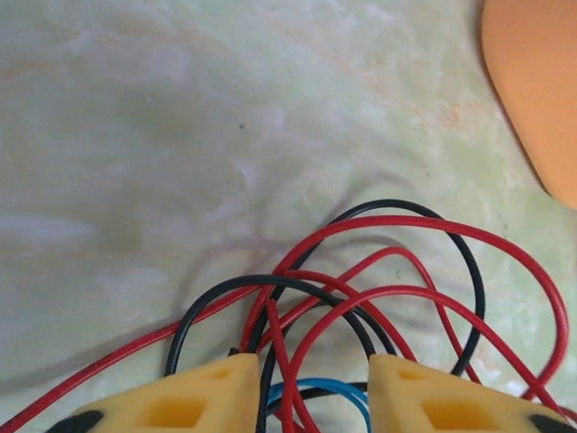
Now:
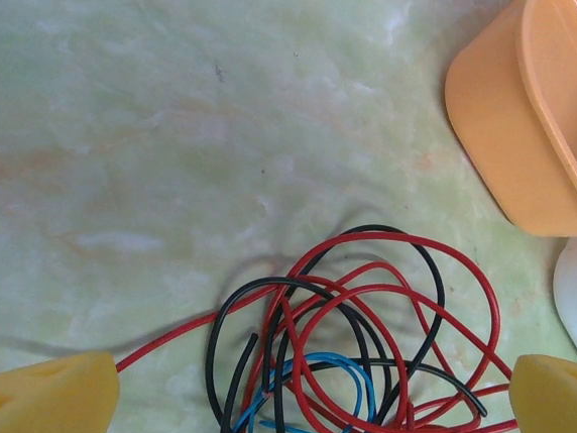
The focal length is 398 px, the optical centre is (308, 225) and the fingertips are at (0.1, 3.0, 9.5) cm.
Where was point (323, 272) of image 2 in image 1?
[322, 261]
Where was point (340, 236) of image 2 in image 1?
[348, 218]
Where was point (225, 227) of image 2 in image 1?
[188, 205]
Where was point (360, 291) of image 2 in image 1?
[374, 294]
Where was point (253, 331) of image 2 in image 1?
[229, 345]
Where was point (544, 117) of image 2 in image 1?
out of view
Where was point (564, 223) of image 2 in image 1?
out of view
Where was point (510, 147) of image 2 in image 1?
[567, 99]
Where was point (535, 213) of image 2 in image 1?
out of view
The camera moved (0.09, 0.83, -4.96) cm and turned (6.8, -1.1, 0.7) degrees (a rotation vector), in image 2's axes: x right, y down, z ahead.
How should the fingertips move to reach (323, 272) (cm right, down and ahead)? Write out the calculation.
Same point in image 1: (322, 261)
Lens distortion: small
Corrected for the turn = (322, 261) rotated by (-6.8, 1.1, -0.7) degrees = (331, 309)
Parallax in y = 309 − 272 = 37 px
Pixels from centre = 309 − 225 = 84 px
Depth = (focal length × move down − pixels from centre × move ahead) / parallax = (398 × 0.83 − 84 × (-4.96)) / 37 = (330.34 − (-416.64)) / 37 = 746.98 / 37 = 20.2 cm
Right of the camera = (x − centre x) × depth / focal length = (323 − 308) × 20.2 / 398 = 0.8 cm
Down from the camera = (y − centre y) × depth / focal length = (272 − 225) × 20.2 / 398 = 2.4 cm
From the fingertips = (right, down, depth) − fingertips = (0.8, 2.4, 20.2) − (0.1, 3.0, 9.5) = (0.7, -0.6, 10.7) cm
Would the fingertips close on that exact spot? no
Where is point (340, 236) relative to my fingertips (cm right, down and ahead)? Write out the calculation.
Same point in image 1: (348, 218)
Lens distortion: small
Corrected for the turn = (348, 218) rotated by (-6.8, 1.1, -0.7) degrees = (356, 265)
Parallax in y = 265 − 236 = 29 px
Pixels from centre = 265 − 225 = 40 px
Depth = (focal length × move down − pixels from centre × move ahead) / parallax = (398 × 0.83 − 40 × (-4.96)) / 29 = (330.34 − (-198.4)) / 29 = 528.74 / 29 = 18.2 cm
Right of the camera = (x − centre x) × depth / focal length = (340 − 308) × 18.2 / 398 = 1.5 cm
Down from the camera = (y − centre y) × depth / focal length = (236 − 225) × 18.2 / 398 = 0.5 cm
From the fingertips = (right, down, depth) − fingertips = (1.5, 0.5, 18.2) − (0.1, 3.0, 9.5) = (1.4, -2.5, 8.7) cm
Would the fingertips close on that exact spot? no
